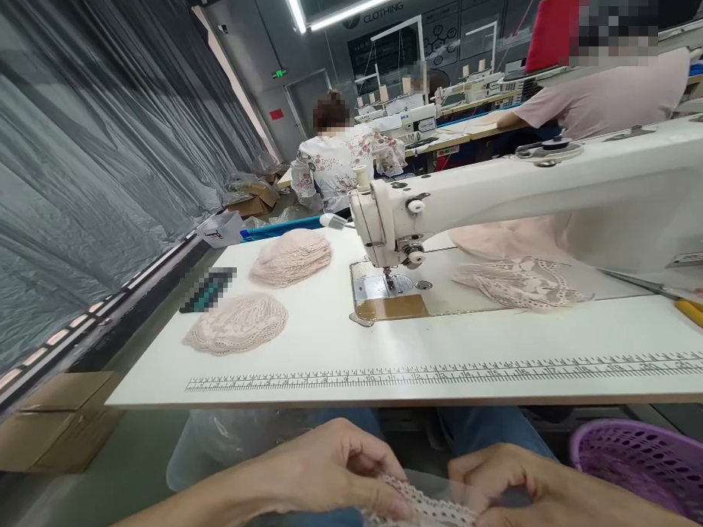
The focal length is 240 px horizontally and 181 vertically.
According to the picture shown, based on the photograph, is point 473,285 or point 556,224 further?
point 556,224

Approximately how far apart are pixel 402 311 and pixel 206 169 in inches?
134.11

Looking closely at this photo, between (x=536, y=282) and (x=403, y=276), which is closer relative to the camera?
(x=536, y=282)

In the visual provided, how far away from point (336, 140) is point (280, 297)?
989 mm

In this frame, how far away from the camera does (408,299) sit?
0.39m

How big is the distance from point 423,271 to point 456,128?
1.48 meters

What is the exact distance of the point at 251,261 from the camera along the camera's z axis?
0.55 m

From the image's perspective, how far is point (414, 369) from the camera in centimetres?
29.6

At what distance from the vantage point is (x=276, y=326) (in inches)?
14.53

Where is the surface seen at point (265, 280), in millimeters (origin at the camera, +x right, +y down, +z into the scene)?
(-186, 48, 491)

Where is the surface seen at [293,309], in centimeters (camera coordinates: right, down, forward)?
(-10.2, 10.7, 40.7)

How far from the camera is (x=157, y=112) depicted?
2.06 meters

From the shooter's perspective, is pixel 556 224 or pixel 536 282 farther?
pixel 556 224

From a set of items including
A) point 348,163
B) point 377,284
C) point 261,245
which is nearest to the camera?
point 377,284

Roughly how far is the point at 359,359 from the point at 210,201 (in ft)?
10.95

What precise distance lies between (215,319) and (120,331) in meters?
1.83

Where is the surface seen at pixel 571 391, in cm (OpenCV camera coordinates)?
(20.6, 16.1, 26.9)

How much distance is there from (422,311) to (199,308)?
1.439 ft

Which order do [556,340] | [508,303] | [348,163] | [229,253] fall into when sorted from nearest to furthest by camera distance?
[556,340], [508,303], [229,253], [348,163]

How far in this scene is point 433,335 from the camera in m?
0.33

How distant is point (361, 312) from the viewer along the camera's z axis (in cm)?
38.5

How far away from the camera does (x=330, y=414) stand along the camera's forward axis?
43.5 cm

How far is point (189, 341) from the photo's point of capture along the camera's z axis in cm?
38.1
